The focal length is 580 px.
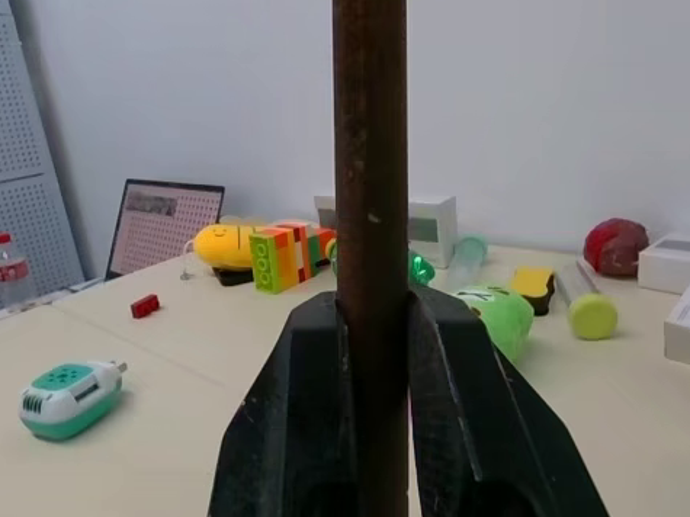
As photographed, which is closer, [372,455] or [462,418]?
[462,418]

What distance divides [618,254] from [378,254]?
54.0 cm

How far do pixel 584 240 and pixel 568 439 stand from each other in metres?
0.631

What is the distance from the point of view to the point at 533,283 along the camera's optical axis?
53.8 centimetres

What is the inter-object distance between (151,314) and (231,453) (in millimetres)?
579

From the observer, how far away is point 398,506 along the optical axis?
95mm

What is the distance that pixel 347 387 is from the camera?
69mm

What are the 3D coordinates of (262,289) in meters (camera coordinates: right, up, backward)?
(-0.094, -0.036, -0.641)

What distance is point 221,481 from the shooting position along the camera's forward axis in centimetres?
6.2

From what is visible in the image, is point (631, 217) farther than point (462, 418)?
Yes

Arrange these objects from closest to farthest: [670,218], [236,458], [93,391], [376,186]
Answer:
[236,458] < [376,186] < [93,391] < [670,218]

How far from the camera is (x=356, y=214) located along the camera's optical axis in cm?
8.9

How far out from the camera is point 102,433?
0.389 metres

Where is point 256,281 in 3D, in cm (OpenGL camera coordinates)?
(-10.0, -2.6, -64.4)

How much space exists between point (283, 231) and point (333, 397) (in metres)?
0.576

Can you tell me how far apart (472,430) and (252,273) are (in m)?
0.636

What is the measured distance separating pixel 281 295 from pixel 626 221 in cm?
35.9

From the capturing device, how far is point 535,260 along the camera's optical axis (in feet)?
2.118

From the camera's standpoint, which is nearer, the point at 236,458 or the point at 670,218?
the point at 236,458

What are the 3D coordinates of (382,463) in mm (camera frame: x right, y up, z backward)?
(6, -33, -92)

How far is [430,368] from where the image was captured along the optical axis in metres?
0.076

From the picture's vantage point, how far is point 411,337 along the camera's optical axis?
0.290 feet

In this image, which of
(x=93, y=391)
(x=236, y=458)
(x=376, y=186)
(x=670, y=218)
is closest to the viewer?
(x=236, y=458)
